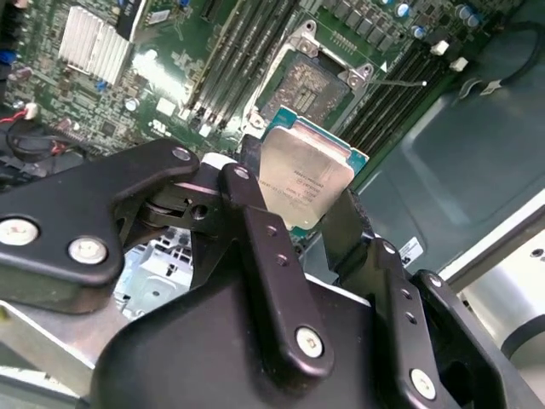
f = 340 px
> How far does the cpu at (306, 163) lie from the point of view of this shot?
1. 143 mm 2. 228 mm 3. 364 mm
1. 143 mm
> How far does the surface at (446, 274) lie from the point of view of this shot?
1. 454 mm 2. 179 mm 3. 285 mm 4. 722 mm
2. 179 mm
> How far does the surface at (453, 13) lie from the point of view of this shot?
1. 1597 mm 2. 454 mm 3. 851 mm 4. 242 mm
4. 242 mm
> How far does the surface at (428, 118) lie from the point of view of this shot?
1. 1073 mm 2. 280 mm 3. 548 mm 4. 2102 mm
2. 280 mm
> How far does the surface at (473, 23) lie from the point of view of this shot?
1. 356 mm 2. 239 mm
2. 239 mm
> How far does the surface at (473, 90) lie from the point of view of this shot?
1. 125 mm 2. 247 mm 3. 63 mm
2. 247 mm
